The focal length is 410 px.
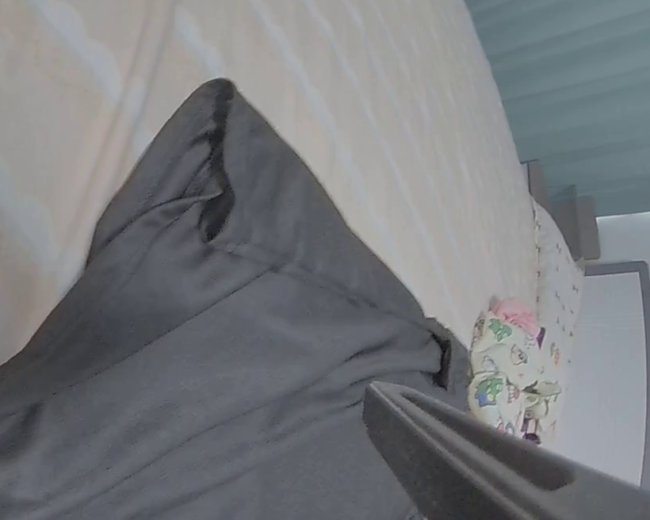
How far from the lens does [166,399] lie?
19.0 centimetres

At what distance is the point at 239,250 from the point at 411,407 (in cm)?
15.9

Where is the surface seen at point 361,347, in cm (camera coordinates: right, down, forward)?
(3.2, 7.2, 35.6)

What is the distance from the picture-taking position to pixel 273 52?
0.275 m

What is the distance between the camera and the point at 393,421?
0.094 m

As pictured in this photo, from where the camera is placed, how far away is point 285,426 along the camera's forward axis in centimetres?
27.2

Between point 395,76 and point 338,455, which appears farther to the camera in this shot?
point 395,76

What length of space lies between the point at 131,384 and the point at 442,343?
1.370 ft

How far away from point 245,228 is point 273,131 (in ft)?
0.226

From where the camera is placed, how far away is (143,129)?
18.0 centimetres

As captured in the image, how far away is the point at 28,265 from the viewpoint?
5.26 inches

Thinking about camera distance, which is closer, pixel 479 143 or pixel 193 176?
pixel 193 176

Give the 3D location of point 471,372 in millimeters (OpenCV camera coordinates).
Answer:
(235, 177, 672)

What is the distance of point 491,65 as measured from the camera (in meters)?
1.567

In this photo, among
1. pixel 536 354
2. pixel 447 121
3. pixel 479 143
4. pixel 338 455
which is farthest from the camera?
pixel 479 143

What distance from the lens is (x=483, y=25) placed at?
1.442 meters

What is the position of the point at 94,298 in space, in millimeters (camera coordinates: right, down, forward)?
(-92, 18, 150)

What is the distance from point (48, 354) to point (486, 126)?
1030 mm

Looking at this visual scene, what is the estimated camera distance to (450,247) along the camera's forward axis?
1.983ft

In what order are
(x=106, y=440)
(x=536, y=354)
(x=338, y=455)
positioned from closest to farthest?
(x=106, y=440), (x=338, y=455), (x=536, y=354)

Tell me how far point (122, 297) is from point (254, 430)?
128 mm

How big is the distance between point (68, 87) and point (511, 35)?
1.714 m

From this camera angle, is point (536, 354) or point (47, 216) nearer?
point (47, 216)
